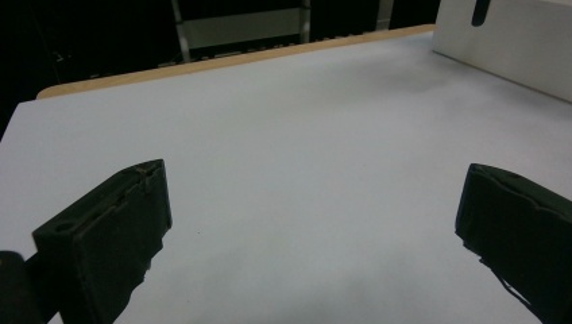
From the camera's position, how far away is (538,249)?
6.6 centimetres

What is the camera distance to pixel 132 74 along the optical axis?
17.79 inches

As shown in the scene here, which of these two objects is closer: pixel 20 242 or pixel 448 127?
pixel 20 242

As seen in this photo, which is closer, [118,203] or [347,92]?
[118,203]

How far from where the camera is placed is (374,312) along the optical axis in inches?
6.16

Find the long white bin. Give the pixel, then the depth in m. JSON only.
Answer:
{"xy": [506, 46], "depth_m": 0.372}

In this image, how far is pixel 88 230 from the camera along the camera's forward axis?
0.057m

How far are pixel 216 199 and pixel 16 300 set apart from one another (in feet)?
0.572

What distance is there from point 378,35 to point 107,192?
0.614 meters

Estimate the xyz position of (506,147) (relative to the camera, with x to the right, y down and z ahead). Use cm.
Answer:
(20.6, -1.4, 27.1)

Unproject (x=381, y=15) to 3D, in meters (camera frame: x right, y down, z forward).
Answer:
(0.788, -1.220, 2.419)

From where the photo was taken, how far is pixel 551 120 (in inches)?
12.10

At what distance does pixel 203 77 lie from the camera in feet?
1.307

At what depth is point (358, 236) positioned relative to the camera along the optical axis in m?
0.195

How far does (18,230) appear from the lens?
0.199 metres

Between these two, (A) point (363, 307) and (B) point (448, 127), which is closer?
(A) point (363, 307)

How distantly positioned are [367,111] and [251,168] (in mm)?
153

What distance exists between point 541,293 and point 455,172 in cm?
19.8
